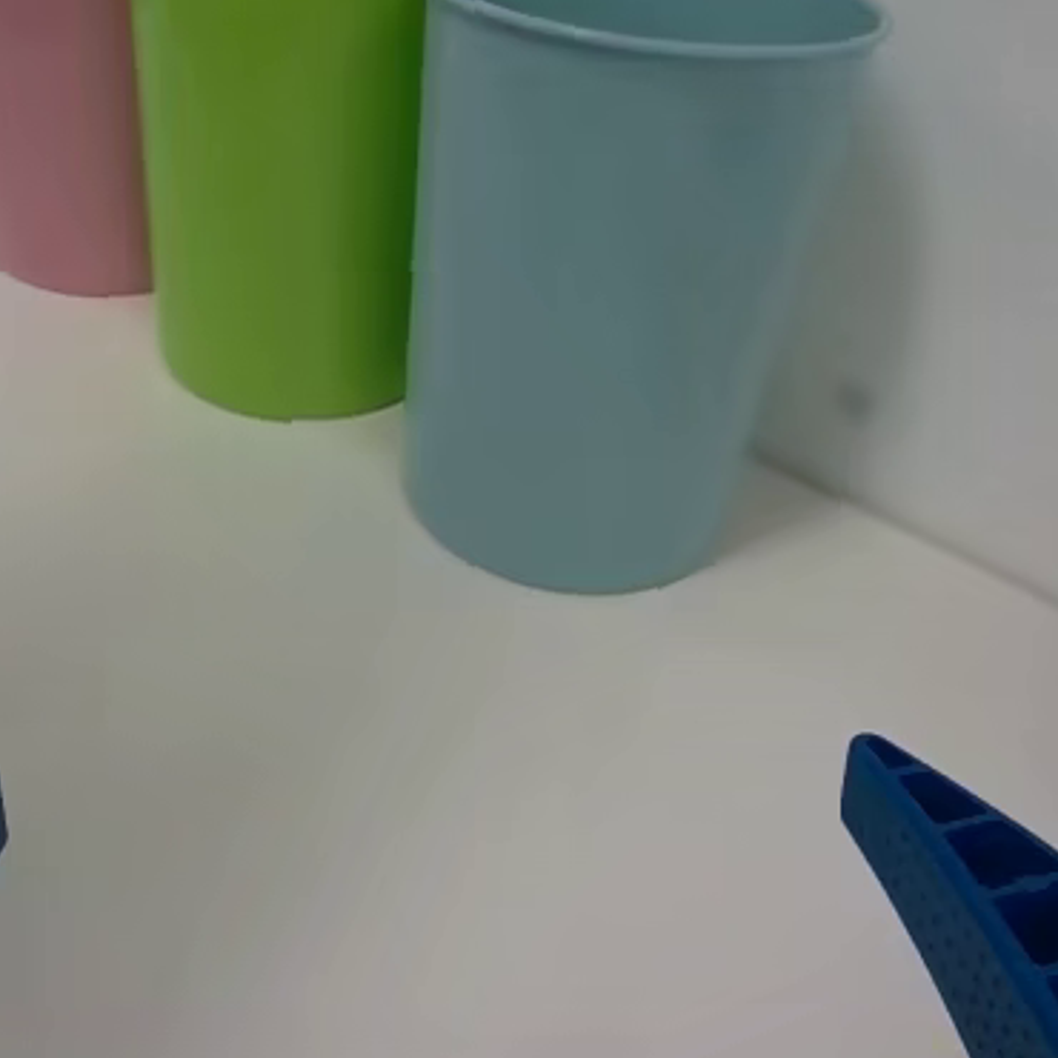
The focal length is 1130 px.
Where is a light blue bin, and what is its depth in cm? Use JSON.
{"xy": [616, 204], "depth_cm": 36.4}
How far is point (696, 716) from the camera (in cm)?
41.5
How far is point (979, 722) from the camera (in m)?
0.422
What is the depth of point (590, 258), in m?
0.379
